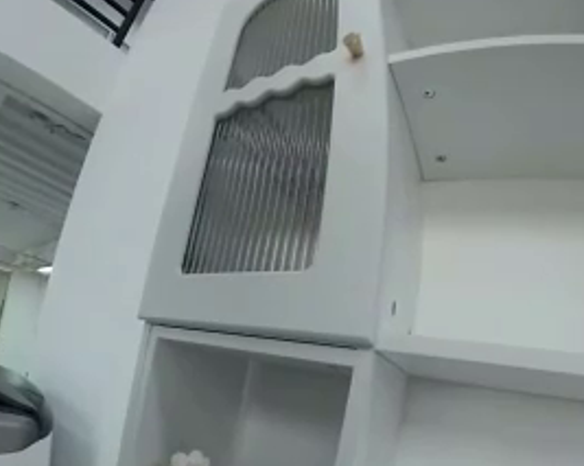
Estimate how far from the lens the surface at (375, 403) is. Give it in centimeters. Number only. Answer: 27
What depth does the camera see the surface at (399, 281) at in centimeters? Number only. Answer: 34
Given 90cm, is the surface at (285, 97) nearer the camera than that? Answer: Yes
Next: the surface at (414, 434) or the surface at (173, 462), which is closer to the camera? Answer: surface at (173, 462)
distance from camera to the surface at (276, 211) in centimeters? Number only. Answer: 36
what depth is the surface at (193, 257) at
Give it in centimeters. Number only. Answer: 39
